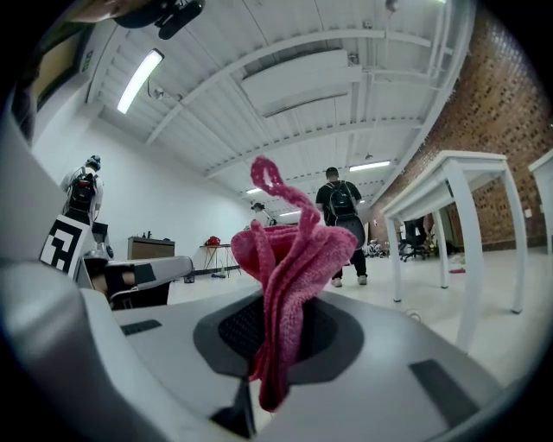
Who's closer to the camera, the point at (308, 123) or the point at (239, 221)? Format: JSON -> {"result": "point at (308, 123)"}
Work out how far the point at (225, 108) is from the camera's viewpoint. [metres] Format: JSON -> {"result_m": 1.74}
Is the point at (357, 179) in excess of 3 m from the lens? Format: JSON -> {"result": true}
Let me check the distance from the point at (225, 108) to the point at (357, 179). [metres] Format: JSON -> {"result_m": 4.49}
How far does the point at (238, 203) lie from the point of view of this shot? [metres] Format: JSON -> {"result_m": 4.76}
What's the camera depth reading for the point at (239, 111)? [metres] Format: JSON -> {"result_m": 1.86}
Find the distance between the point at (384, 167) and the point at (239, 111). [metres] Format: JSON -> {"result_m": 4.48}
